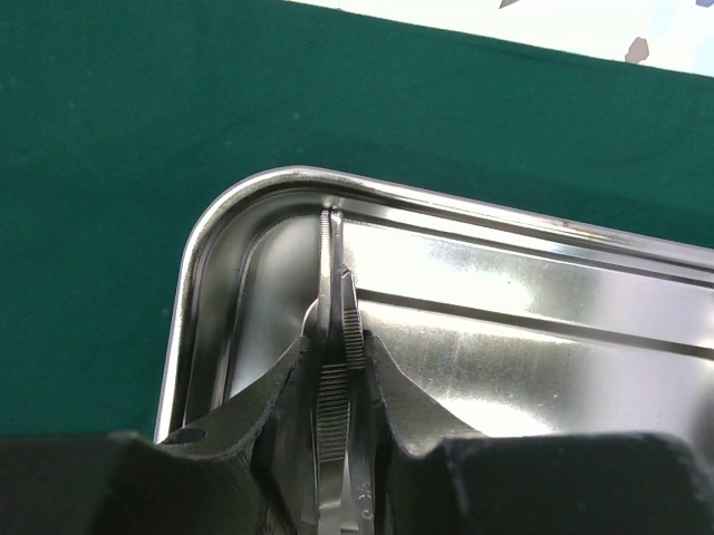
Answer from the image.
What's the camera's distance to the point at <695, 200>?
17 cm.
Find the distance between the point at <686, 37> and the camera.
16 cm.
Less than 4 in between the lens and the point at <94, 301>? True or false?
False.
